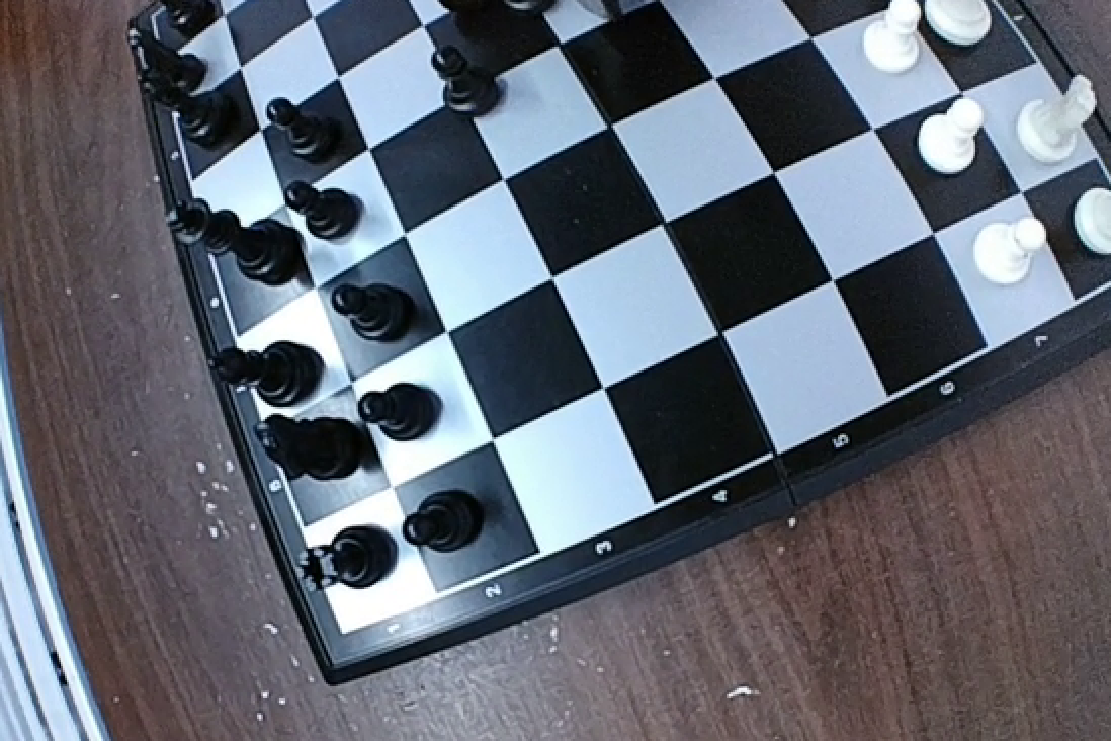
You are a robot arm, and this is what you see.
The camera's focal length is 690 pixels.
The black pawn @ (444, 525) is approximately 1.9 centimeters in width.
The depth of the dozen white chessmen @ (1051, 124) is 12.0 centimeters.
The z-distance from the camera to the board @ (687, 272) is 16.3 centimeters.
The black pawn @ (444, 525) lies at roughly 17.4 centimeters from the camera.
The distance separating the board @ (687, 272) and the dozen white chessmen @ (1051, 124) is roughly 10.9 centimeters.
